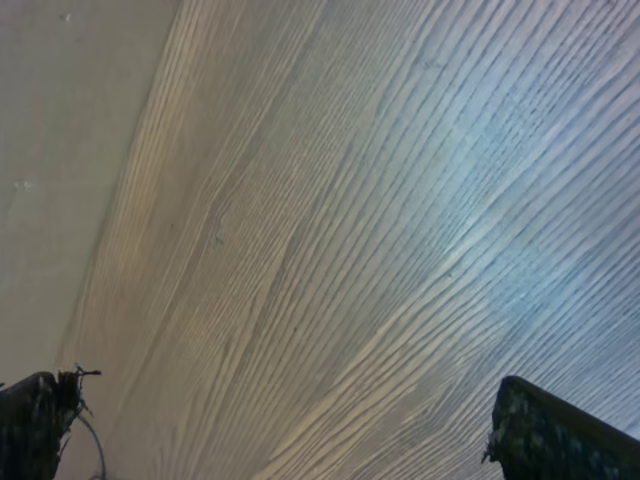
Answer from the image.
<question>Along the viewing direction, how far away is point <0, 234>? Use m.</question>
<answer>0.47 m from the camera.</answer>
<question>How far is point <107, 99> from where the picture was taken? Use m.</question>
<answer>Approximately 0.46 m.</answer>
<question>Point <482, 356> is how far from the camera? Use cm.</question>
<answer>It's roughly 35 cm from the lens.</answer>
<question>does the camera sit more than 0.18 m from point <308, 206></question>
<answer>yes</answer>
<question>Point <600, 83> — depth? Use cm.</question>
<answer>It's roughly 29 cm from the lens.</answer>
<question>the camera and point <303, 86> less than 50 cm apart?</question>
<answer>yes</answer>
